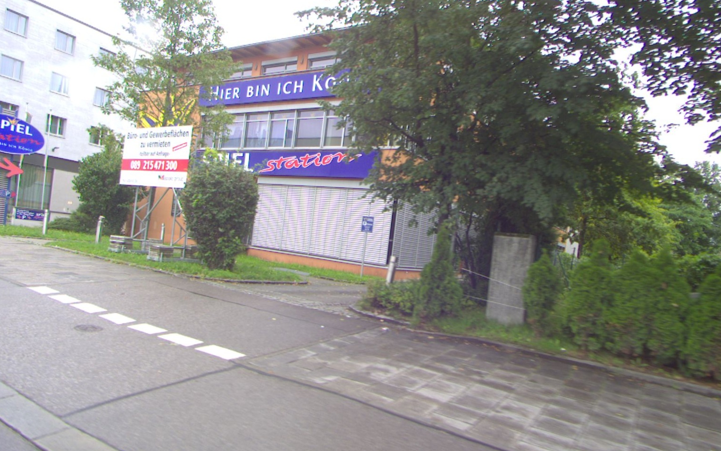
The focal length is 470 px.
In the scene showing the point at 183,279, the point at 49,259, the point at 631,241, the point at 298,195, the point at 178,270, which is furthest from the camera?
the point at 631,241

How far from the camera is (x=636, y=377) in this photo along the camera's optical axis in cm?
521

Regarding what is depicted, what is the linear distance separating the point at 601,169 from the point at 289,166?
13.0 meters

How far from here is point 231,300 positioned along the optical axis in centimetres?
805

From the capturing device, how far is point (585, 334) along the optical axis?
5.75m

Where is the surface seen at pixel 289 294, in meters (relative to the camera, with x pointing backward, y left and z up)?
(-9.44, 1.43, -1.36)

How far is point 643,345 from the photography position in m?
5.41

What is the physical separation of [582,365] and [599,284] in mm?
994

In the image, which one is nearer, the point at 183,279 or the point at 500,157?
the point at 500,157

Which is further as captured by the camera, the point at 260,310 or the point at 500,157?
the point at 500,157

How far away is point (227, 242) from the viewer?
434 inches

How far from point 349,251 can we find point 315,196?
2788 millimetres

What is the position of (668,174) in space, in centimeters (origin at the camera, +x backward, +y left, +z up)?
(-865, -574, 90)

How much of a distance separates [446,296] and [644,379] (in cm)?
271

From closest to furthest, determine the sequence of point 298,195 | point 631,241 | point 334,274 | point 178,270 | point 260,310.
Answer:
point 260,310, point 178,270, point 334,274, point 298,195, point 631,241

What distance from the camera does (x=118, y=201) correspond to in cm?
2305

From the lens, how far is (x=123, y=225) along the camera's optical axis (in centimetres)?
2348

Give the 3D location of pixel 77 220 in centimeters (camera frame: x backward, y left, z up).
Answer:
(-2292, 1377, 20)

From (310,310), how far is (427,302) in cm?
208

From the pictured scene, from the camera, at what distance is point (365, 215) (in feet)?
58.2

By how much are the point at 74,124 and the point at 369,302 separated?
38.4 metres

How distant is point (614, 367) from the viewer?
17.8 feet

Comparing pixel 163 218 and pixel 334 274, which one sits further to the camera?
pixel 163 218
